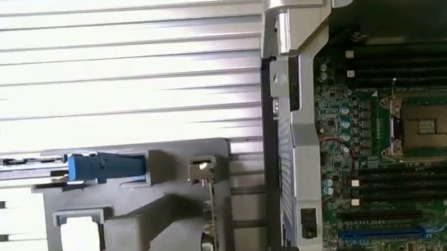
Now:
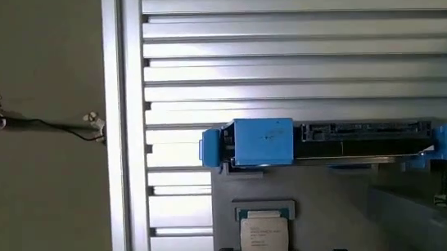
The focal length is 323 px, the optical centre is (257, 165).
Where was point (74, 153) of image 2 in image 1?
hidden
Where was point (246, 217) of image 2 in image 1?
[65, 222]
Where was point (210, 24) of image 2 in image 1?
[39, 72]
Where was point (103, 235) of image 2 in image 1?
hidden
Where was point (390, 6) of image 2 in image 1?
[180, 50]
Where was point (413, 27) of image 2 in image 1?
[199, 66]
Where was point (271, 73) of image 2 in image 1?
[89, 107]
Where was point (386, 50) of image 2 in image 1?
[179, 85]
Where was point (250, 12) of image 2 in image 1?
[70, 61]
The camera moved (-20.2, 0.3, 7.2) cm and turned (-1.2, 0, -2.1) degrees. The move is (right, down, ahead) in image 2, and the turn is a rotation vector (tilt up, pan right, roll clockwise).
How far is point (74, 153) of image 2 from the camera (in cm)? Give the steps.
Same point in image 1: hidden, so can't triangulate
Estimated depth ≈ 111.9 cm
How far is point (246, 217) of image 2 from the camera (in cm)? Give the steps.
Same point in image 1: (65, 222)
Lens distortion: small
With the camera's turn undone = (65, 222) rotated by (1.2, 0, 2.1) degrees = (64, 208)
Parallax in x = 64 - 246 = -182 px
Pixels from centre = 64 - 257 = -193 px
Depth = (focal length × move right - pixels from centre × move ahead) / parallax = (323 × (-20.2) - (-193) × 7.2) / (-182) = (-6524.6 - (-1389.6)) / (-182) = -5135 / (-182) = 28.2 cm
